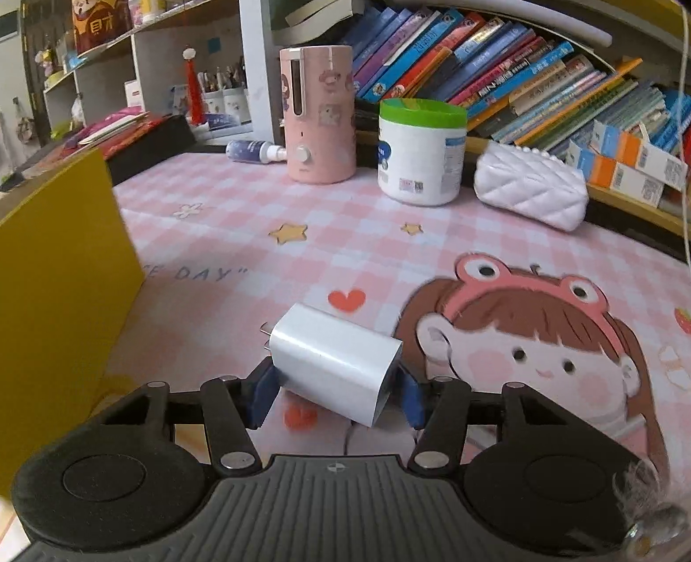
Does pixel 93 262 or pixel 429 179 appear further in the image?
pixel 429 179

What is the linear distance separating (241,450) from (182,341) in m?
0.16

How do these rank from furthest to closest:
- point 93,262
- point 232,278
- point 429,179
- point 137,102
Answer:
point 137,102 → point 429,179 → point 232,278 → point 93,262

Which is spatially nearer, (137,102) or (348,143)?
(348,143)

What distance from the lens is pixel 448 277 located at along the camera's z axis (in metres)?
0.24

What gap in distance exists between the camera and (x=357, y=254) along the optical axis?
0.869 ft

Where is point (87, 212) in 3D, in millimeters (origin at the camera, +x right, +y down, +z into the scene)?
(-166, -45, 161)

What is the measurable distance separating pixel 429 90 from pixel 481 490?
480 millimetres

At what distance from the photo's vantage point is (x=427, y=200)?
321 mm

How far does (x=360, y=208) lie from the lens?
327mm

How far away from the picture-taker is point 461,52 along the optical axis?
1.157 ft

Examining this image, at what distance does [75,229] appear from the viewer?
150 millimetres

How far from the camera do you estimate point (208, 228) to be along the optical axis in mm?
307

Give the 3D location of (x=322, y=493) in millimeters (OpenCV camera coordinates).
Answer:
(-4, 36, 48)

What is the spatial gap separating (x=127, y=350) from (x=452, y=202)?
1.093 feet

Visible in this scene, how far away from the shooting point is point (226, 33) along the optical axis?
0.65 m

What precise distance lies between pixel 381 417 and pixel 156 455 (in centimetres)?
12.3

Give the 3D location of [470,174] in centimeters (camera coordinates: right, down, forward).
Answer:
(14.2, -12.0, 34.1)

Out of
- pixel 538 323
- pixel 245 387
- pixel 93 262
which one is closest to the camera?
pixel 245 387

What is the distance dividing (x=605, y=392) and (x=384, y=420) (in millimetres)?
146

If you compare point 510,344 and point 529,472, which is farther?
point 510,344

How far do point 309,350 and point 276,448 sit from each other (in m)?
0.07

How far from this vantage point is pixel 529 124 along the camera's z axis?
0.37 m
